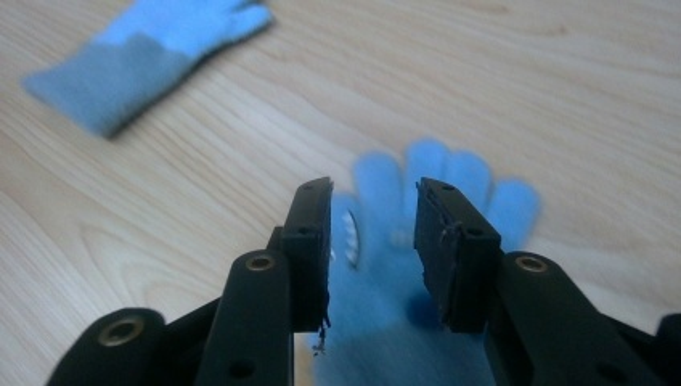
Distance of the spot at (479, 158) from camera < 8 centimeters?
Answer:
no
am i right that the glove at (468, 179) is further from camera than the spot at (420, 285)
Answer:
yes
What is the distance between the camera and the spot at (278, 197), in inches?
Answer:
6.3
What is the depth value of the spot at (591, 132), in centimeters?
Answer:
16.0
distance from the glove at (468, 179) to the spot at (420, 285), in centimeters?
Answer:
5.1
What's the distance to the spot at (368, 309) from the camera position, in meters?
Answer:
0.127
